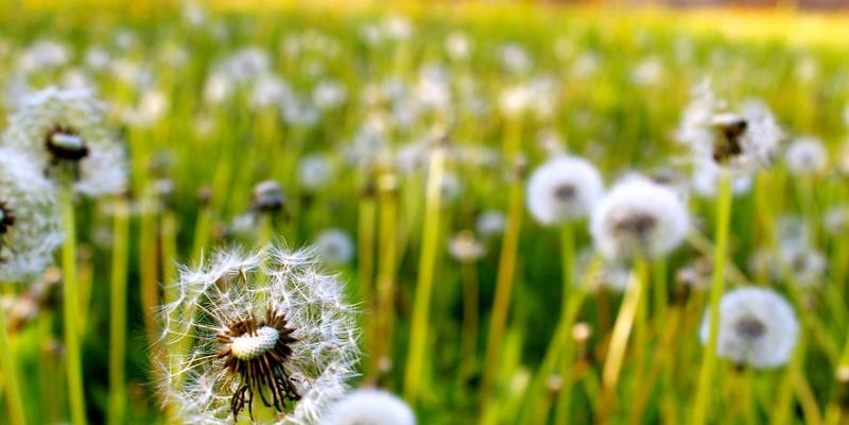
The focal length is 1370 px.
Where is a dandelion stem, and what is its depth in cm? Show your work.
Pixel: (504, 266)
Opposite edges: (483, 410), (519, 121)
Apparent size = √((519 − 483)² + (410 − 121)²) = 291 px
Real size ≈ 15.0 cm
Depth = focal length × real size / apparent size = 1370 × 15.0 / 291 = 70.6 cm
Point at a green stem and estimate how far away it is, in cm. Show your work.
Pixel: (423, 277)
Opposite edges: (411, 401), (440, 148)
Apparent size = √((440 − 411)² + (401 − 148)²) = 255 px
Real size ≈ 11.6 cm
Depth = focal length × real size / apparent size = 1370 × 11.6 / 255 = 62.3 cm
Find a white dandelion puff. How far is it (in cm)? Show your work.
Pixel: (754, 327)
Opposite edges: (705, 316), (795, 338)
Apparent size = √((795 − 705)² + (338 − 316)²) = 93 px
Real size ≈ 4.0 cm
Depth = focal length × real size / apparent size = 1370 × 4.0 / 93 = 58.9 cm
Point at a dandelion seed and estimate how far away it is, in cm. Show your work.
Pixel: (729, 132)
Opposite edges: (683, 114), (777, 149)
Apparent size = √((777 − 683)² + (149 − 114)²) = 100 px
Real size ≈ 3.8 cm
Depth = focal length × real size / apparent size = 1370 × 3.8 / 100 = 52.1 cm
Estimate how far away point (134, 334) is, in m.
0.740
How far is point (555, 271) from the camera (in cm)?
89.5
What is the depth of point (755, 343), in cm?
57.8
